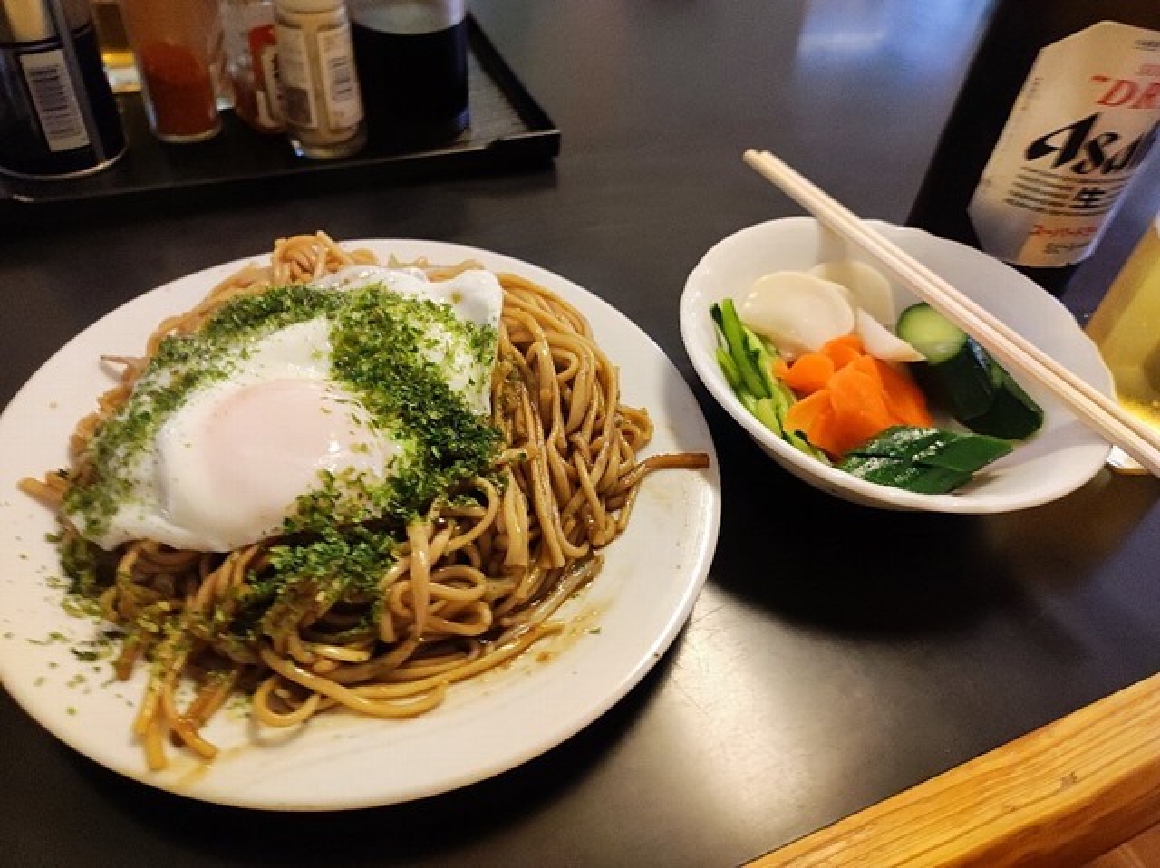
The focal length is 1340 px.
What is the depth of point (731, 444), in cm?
49.9
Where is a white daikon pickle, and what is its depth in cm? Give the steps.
Position in the image: (796, 310)
Edges: (740, 305), (852, 318)
Size in pixels = sqrt((852 - 740)^2 + (318 - 305)^2) = 113 px
Real size ≈ 4.1 cm
Depth = focal length * real size / size in pixels = 1340 * 4.1 / 113 = 48.6 cm
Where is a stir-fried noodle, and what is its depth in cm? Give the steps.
Position in the image: (430, 566)
Edges: (120, 675), (642, 414)
Size in pixels = sqrt((642 - 120)^2 + (675 - 414)^2) = 584 px
Real size ≈ 18.3 cm
Depth = focal length * real size / size in pixels = 1340 * 18.3 / 584 = 42.0 cm
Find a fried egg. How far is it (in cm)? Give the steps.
Position in the image: (294, 408)
Edges: (66, 513), (501, 307)
Size in pixels = sqrt((501 - 66)^2 + (513 - 307)^2) = 481 px
Real size ≈ 15.2 cm
Depth = focal length * real size / size in pixels = 1340 * 15.2 / 481 = 42.3 cm
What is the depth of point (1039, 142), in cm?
50.0
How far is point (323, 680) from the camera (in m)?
0.397
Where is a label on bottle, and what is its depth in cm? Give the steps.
Position in the image: (328, 84)
Edges: (303, 31), (334, 129)
Size in pixels = sqrt((334 - 303)^2 + (129 - 31)^2) = 103 px
Real size ≈ 4.5 cm
Depth = focal length * real size / size in pixels = 1340 * 4.5 / 103 = 58.5 cm
